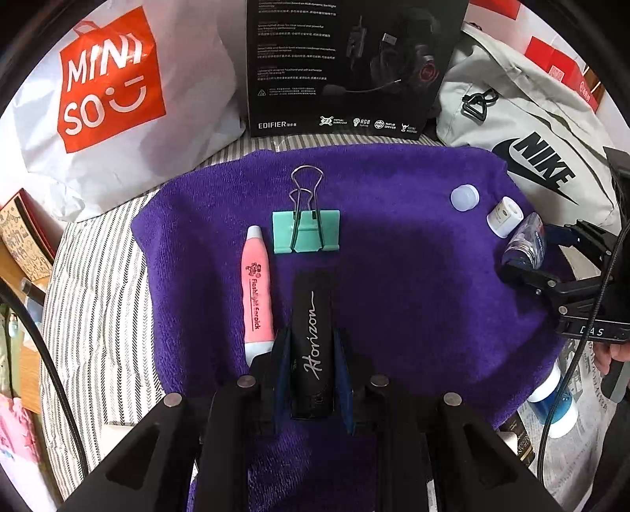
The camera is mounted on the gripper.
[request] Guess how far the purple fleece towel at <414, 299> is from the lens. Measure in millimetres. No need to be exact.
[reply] 144 mm.
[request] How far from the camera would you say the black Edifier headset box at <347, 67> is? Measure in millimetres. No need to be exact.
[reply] 163 mm.
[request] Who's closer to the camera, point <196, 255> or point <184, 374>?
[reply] Point <184, 374>.
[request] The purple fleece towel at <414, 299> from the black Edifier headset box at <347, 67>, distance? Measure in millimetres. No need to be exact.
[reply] 214 mm.
